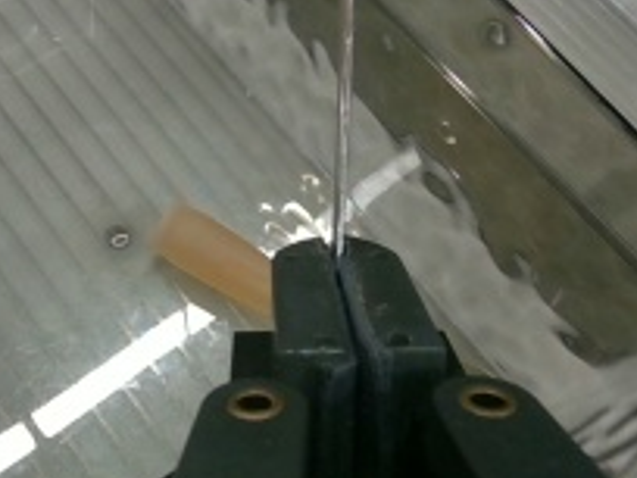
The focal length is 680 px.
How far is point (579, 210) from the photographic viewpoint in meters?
0.168

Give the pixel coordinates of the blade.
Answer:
(345,64)

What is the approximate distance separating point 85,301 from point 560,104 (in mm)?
150

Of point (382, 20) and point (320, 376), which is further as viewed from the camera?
point (382, 20)

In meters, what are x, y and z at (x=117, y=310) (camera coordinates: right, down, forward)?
(-0.062, 0.022, 0.203)

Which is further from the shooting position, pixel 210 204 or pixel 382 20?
pixel 210 204

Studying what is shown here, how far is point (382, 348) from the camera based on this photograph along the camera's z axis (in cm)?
7.8

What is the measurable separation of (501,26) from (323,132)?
6.8cm

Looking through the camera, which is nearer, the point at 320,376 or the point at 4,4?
the point at 320,376

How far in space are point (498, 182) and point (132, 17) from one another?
0.506 feet

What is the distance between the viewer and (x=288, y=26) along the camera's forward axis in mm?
217

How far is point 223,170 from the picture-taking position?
9.22 inches

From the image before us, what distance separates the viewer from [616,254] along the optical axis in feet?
0.542

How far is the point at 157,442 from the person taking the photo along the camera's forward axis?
0.621 feet

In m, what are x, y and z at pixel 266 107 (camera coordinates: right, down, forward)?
(-0.019, -0.048, 0.249)

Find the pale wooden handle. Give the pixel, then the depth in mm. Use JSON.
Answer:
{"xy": [217, 260], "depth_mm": 208}

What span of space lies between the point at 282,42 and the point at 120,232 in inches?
3.23

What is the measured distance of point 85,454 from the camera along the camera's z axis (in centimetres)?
18.2

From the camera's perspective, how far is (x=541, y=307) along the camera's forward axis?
0.637 ft
